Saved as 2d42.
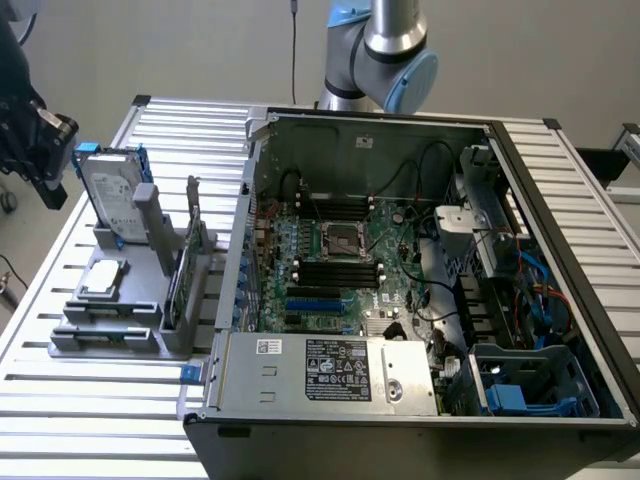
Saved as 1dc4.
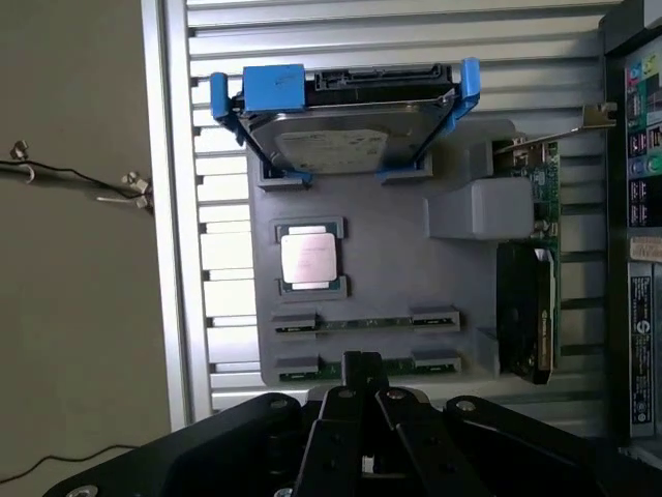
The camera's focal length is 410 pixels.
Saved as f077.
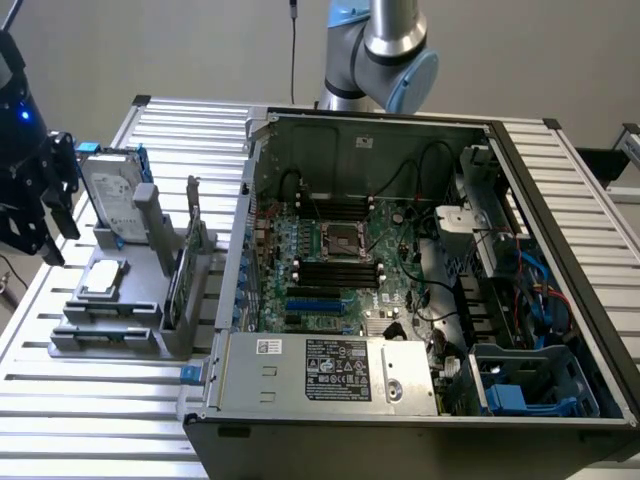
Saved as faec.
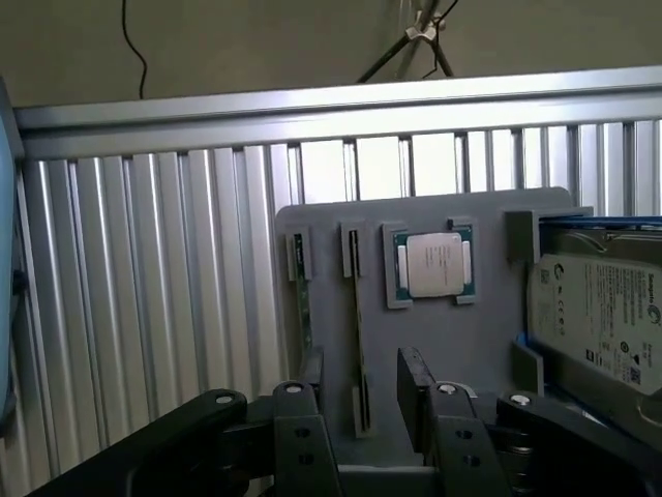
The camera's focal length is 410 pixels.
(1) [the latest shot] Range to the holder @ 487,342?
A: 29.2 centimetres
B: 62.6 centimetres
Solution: A
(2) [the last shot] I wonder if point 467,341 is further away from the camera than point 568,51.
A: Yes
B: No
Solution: B
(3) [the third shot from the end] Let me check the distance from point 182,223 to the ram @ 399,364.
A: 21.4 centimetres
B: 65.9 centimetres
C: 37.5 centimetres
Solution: A
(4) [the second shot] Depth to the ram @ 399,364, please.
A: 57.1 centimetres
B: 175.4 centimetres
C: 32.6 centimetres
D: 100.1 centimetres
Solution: C
